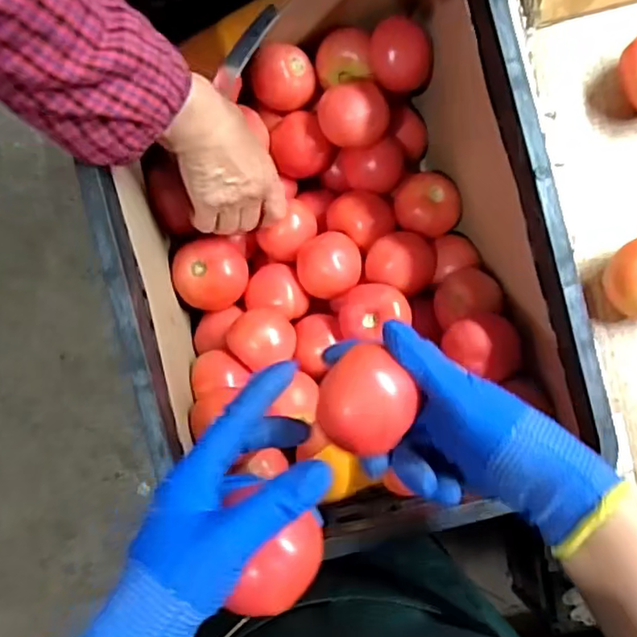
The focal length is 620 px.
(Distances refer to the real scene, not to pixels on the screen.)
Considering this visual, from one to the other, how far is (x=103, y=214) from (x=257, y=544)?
26.7cm

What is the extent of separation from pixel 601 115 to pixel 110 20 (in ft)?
1.288

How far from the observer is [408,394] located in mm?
337

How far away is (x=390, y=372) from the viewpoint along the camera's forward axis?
340 mm

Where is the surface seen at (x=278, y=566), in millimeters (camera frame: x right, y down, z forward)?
(-20, 127, 305)

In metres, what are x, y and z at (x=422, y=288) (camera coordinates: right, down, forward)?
(0.099, -0.024, 0.584)

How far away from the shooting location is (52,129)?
16.79 inches

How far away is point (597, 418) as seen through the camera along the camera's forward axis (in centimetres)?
44.0

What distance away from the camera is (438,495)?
33.8cm

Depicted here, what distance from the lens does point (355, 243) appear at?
601 millimetres

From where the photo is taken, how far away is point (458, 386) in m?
0.327

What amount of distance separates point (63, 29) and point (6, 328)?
3.217 feet

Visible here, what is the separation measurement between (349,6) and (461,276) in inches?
10.62

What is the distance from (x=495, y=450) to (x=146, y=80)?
1.041ft

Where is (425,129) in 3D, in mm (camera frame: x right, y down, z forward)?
(114, -193, 665)

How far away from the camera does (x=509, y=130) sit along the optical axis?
472 mm

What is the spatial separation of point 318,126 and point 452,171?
137mm

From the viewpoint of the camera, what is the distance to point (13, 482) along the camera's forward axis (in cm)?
121.3
